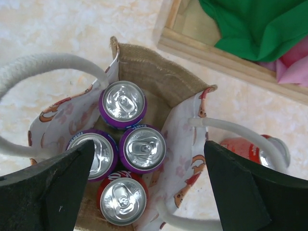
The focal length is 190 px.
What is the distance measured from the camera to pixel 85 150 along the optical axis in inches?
5.01

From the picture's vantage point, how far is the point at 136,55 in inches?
9.08

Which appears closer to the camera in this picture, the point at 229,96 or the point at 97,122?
the point at 97,122

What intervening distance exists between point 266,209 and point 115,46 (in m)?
0.197

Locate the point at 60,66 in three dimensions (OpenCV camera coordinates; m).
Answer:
(-0.056, -0.030, 0.112)

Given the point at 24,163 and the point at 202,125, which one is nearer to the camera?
the point at 202,125

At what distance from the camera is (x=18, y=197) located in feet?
0.213

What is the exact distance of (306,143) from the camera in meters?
0.430

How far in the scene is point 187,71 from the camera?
223 millimetres

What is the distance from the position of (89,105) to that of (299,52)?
1.190 ft

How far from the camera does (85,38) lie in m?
0.362

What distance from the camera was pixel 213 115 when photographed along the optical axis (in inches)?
15.46

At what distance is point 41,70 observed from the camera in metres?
0.098

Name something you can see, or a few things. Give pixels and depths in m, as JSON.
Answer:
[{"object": "bag", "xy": [154, 79], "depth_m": 0.287}]

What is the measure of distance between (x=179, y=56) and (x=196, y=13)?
11.5 cm

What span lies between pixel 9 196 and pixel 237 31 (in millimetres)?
457

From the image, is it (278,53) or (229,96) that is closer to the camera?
(278,53)

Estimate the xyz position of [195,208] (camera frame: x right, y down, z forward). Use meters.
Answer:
(0.078, 0.173, 0.352)
